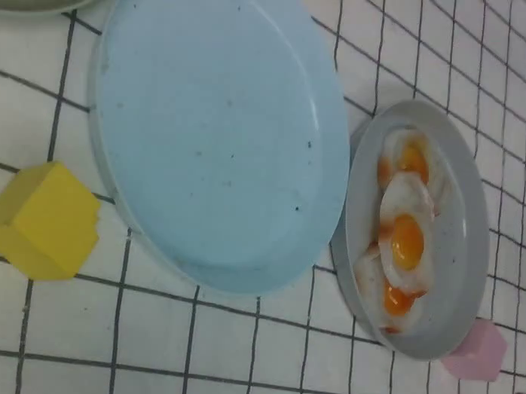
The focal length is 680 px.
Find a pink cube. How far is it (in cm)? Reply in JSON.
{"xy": [475, 352], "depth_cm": 50.5}
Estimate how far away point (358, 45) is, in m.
0.468
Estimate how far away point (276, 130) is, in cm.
41.0
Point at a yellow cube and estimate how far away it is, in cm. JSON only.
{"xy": [41, 220], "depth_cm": 26.6}
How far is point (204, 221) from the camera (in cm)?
36.9
